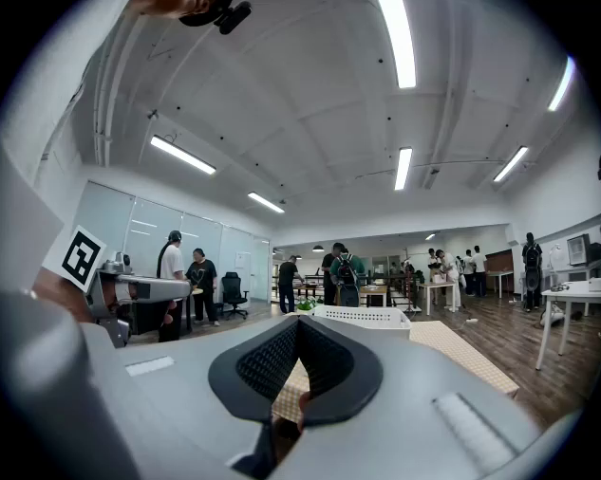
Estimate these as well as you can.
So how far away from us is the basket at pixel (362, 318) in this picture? 0.5 metres
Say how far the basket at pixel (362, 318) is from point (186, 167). 4.1 metres
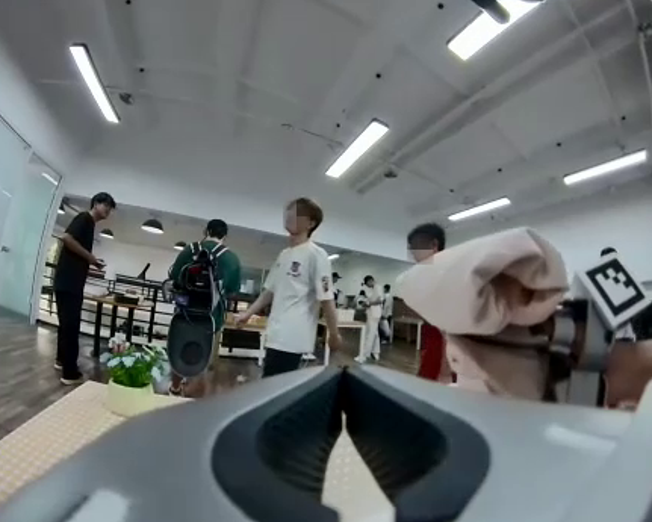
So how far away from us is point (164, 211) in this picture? 3.0 metres
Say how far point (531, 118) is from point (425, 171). 1.8 metres
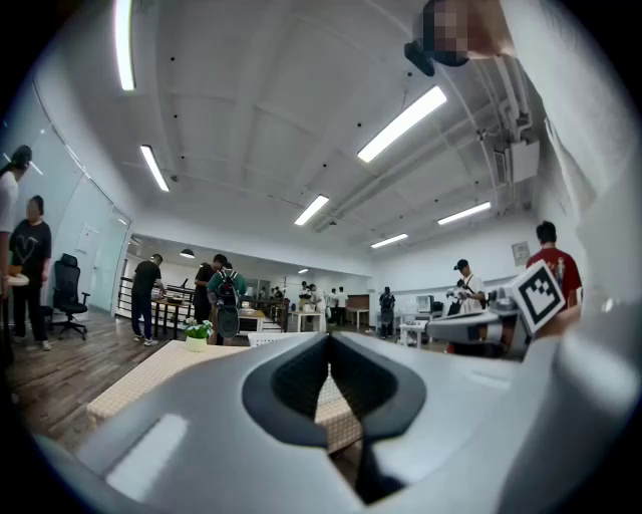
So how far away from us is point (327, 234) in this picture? 5.0 metres
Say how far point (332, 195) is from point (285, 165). 1.3 metres
